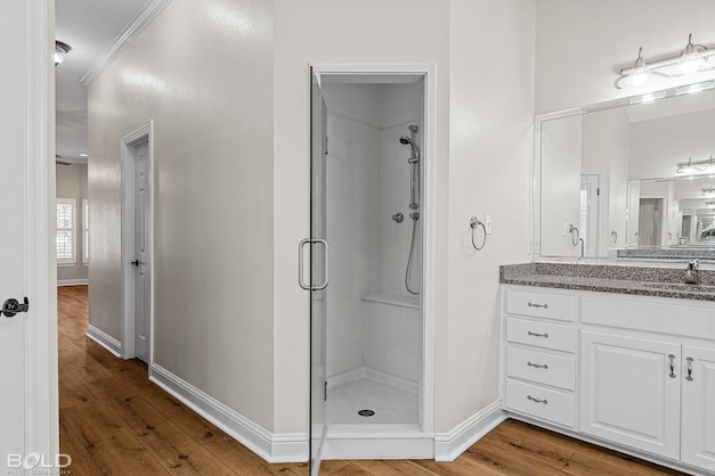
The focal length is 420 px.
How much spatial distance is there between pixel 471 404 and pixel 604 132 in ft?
6.53

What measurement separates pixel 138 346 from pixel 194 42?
2908 millimetres

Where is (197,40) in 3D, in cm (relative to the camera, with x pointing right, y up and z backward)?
(-112, 138, -297)

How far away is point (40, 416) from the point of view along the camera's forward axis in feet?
5.23

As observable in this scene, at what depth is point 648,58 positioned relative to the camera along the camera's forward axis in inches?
105

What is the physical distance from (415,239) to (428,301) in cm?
121

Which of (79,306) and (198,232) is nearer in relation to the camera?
(198,232)

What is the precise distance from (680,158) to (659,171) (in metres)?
0.12

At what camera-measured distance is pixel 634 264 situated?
272cm

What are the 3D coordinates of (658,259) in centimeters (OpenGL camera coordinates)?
(188, -13, -265)

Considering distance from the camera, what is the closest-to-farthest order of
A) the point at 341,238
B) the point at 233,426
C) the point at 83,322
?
the point at 233,426
the point at 341,238
the point at 83,322

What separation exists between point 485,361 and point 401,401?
742mm

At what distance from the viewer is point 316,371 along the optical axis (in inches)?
82.5

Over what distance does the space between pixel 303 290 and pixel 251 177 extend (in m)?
0.74

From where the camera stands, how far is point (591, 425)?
243 centimetres

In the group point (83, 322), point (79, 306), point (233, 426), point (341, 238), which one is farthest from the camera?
point (79, 306)

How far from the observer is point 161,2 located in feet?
11.0

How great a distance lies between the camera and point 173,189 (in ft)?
10.7

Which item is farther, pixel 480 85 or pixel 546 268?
pixel 546 268

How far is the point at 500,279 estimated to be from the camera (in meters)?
2.78

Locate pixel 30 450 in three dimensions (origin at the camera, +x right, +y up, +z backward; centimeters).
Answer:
(-121, -79, -157)

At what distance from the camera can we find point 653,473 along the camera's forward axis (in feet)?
7.24

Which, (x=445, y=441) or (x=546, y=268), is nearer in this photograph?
(x=445, y=441)
